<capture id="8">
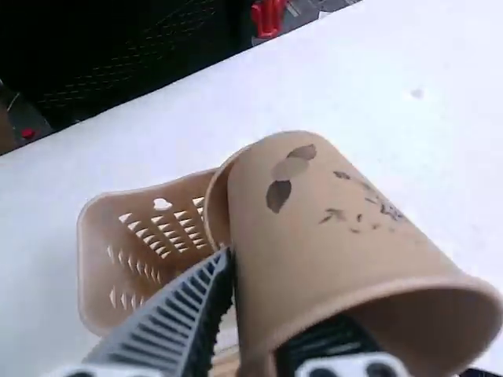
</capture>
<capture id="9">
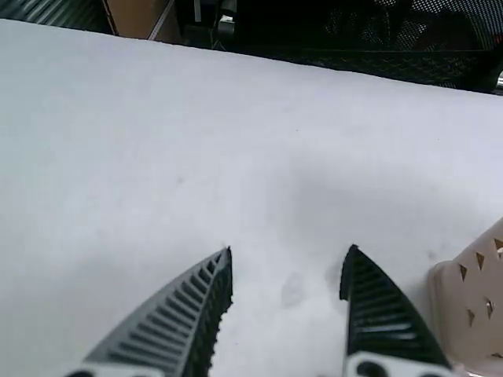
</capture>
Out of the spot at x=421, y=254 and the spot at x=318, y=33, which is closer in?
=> spot at x=421, y=254
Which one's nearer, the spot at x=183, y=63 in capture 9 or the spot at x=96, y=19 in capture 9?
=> spot at x=183, y=63 in capture 9
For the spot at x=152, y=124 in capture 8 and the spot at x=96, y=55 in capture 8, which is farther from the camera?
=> spot at x=96, y=55 in capture 8
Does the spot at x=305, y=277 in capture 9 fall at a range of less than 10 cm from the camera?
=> No.
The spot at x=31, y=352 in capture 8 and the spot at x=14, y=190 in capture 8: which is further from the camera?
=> spot at x=14, y=190 in capture 8
